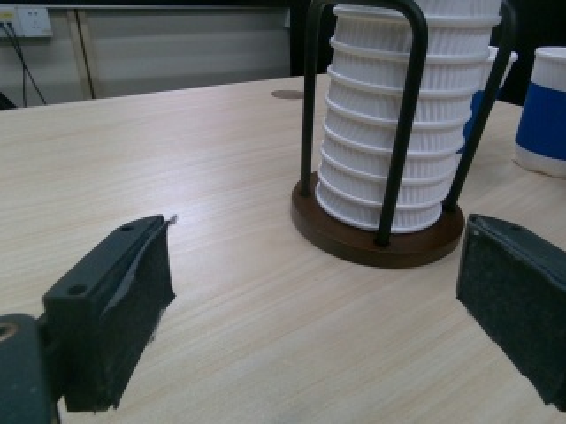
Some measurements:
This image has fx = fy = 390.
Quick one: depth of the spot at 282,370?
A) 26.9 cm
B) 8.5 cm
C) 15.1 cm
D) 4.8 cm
C
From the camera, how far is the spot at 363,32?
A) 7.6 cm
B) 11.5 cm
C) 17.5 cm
C
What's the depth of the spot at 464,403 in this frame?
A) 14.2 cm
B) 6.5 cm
A
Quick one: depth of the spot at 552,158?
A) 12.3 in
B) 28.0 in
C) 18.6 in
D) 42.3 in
A
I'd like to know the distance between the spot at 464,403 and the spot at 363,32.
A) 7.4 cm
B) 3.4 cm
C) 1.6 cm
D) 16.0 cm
D
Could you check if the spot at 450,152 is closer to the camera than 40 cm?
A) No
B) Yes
B
